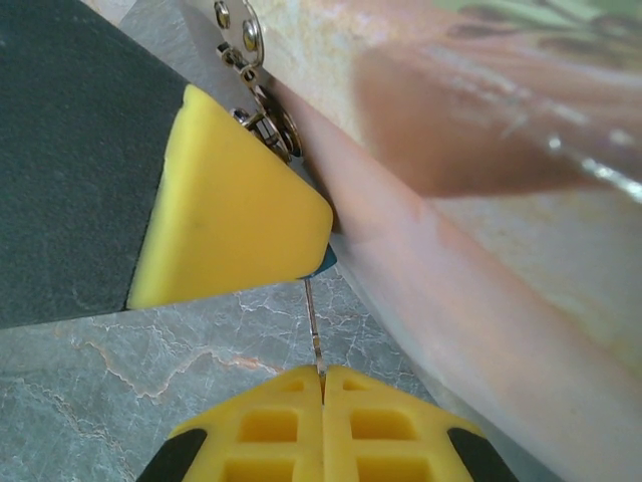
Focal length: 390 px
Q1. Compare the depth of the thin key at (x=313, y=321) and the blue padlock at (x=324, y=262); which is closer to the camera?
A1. blue padlock

